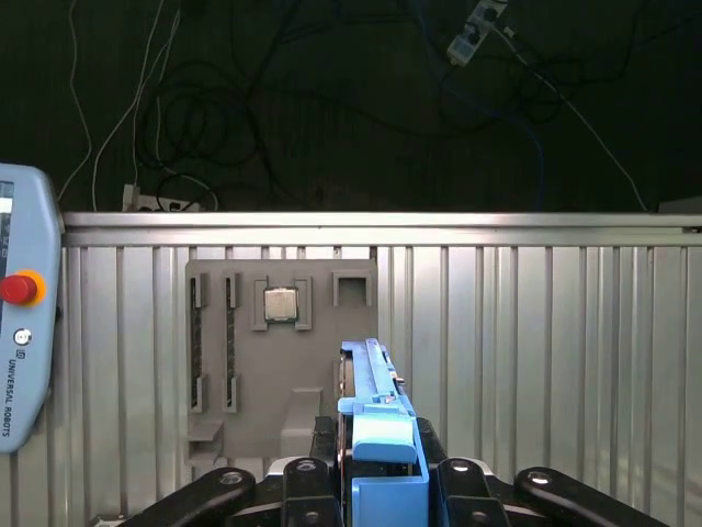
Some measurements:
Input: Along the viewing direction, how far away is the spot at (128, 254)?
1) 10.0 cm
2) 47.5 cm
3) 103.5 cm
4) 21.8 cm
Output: 2) 47.5 cm
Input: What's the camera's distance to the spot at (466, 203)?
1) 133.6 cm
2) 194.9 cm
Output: 1) 133.6 cm
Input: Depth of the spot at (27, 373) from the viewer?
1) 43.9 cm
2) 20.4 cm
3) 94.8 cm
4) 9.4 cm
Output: 1) 43.9 cm
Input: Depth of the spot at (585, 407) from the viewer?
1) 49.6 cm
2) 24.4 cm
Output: 1) 49.6 cm
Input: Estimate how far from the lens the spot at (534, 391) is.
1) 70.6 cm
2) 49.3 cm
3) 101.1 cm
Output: 2) 49.3 cm
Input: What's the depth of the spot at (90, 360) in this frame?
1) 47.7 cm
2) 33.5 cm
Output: 1) 47.7 cm
